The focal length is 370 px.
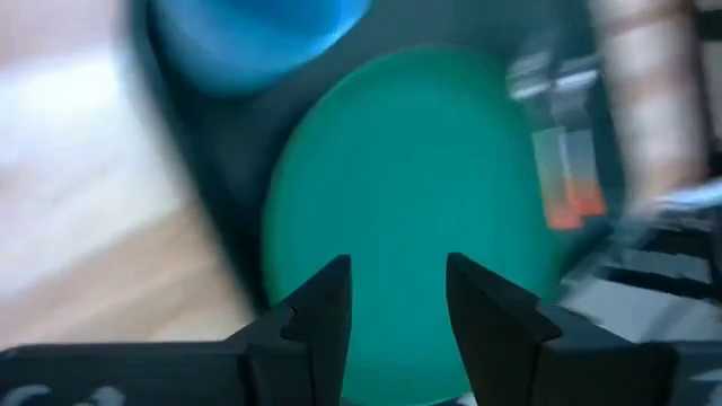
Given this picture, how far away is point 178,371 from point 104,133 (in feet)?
0.667

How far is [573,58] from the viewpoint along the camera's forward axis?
14.51 inches

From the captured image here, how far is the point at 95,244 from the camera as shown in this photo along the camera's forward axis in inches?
7.64

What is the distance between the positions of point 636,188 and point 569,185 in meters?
0.135

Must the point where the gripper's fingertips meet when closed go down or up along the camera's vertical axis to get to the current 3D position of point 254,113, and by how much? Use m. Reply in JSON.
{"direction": "up", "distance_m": 0.077}

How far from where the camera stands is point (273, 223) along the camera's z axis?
23.4cm

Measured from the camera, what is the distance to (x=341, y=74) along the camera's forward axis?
251mm

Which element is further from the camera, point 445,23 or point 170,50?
point 445,23

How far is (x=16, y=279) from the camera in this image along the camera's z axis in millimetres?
180

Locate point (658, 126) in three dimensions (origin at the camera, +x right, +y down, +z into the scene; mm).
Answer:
(371, -101, 456)

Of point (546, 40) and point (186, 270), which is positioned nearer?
point (186, 270)

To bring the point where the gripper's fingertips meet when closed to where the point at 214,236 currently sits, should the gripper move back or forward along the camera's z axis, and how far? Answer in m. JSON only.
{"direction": "forward", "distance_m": 0.111}

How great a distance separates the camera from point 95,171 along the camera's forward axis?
0.626ft

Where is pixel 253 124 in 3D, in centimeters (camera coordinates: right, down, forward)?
(-6.9, -5.1, 22.6)

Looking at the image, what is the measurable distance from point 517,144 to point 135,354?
353 mm

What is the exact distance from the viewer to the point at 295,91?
0.237m

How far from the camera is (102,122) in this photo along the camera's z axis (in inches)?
7.47

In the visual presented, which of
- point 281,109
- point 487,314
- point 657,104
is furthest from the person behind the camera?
point 657,104

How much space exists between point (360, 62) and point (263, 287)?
0.549 ft

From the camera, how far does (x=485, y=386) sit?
0.079 meters

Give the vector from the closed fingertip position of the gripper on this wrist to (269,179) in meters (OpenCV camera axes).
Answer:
(-0.071, -0.036, 0.124)

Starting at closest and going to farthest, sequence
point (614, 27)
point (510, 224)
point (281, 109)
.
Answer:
point (281, 109)
point (510, 224)
point (614, 27)

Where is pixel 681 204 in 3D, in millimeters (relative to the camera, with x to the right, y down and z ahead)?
(440, -3, 500)

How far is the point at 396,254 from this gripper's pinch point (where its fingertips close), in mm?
177

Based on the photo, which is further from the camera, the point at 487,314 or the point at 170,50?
the point at 170,50

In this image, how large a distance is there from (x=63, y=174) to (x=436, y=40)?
0.852 ft

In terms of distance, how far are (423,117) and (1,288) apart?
0.896ft
